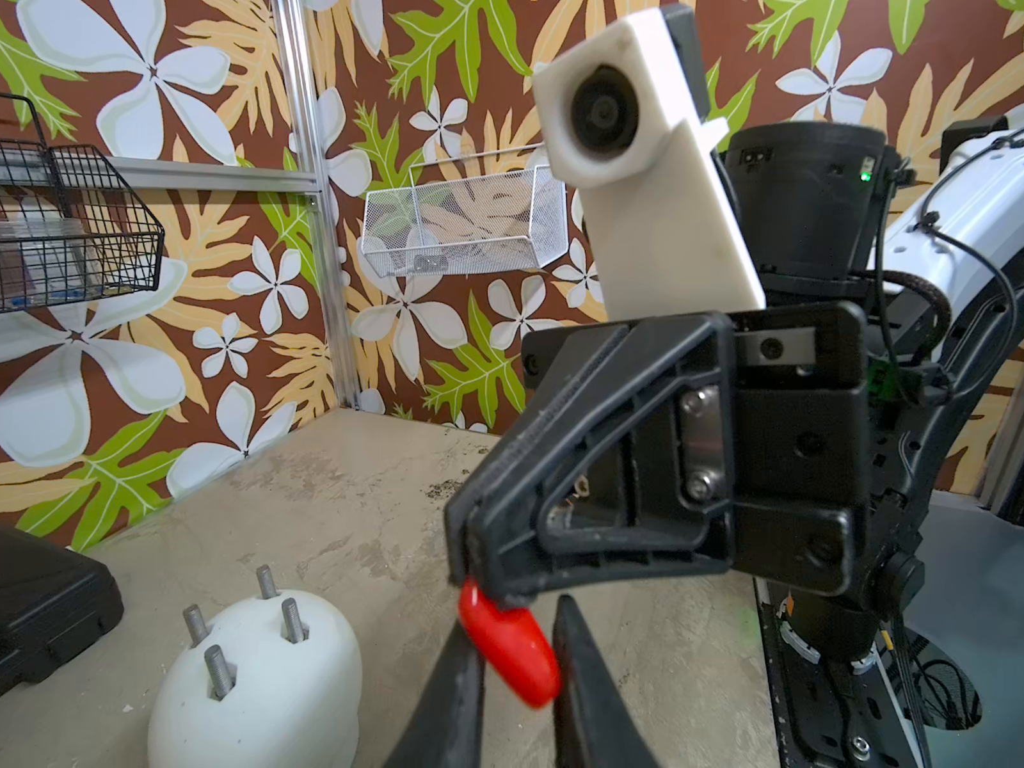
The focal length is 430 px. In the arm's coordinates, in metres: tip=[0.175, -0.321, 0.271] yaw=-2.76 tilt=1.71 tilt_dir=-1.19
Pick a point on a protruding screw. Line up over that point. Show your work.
Protruding screw: at (216, 665)
Spot straight below the gripper: (522, 620)
Offset right in the picture ~ -0.168 m
Offset up in the picture ~ 0.101 m, after correcting for the viewing angle (in raw pixels, the point is below the landing spot)
Picture right, in the arm's axes = (cos(yaw), sin(yaw)) = (cos(-2.76), sin(-2.76)) = (-0.928, -0.372)
Picture up, in the arm's axes = (-sin(yaw), cos(yaw)) = (0.372, -0.928)
Move = offset right * picture right + offset up * picture up = -0.168 * (-0.928, -0.372) + 0.101 * (0.372, -0.928) = (0.193, -0.031) m
Target = tip + move = (0.175, -0.321) + (0.193, -0.031) = (0.368, -0.352) m
Length of the move = sqrt(0.193**2 + (-0.031)**2) = 0.195 m
Lined up before moving (within 0.02 m)? 0.195 >= 0.02, so no
